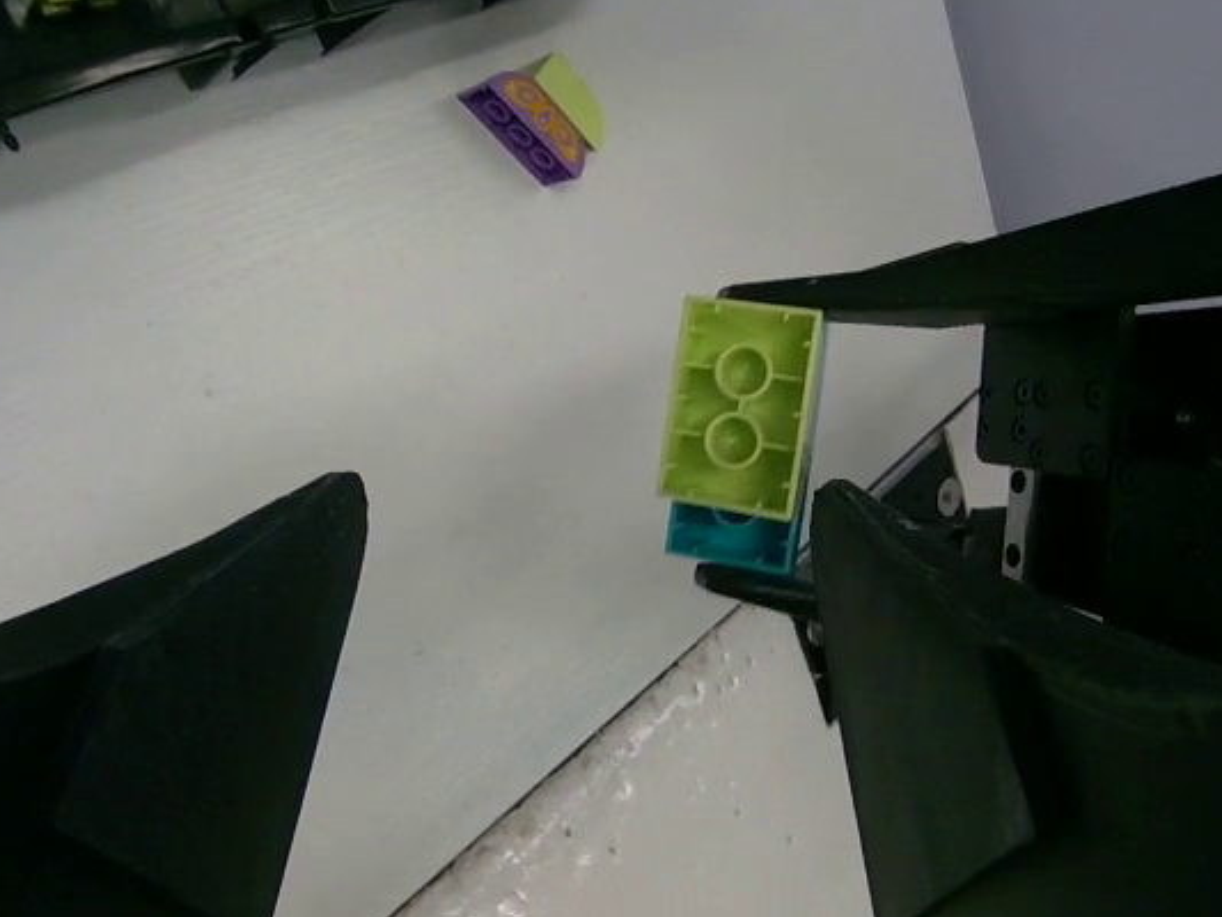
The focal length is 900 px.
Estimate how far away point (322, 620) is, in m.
0.129
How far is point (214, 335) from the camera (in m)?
0.367
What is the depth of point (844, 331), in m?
0.613
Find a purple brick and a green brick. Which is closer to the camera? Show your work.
Purple brick: pixel (510, 104), depth ≈ 41.2 cm
Green brick: pixel (739, 434), depth ≈ 20.5 cm
Depths: 20.5 < 41.2
Answer: green brick
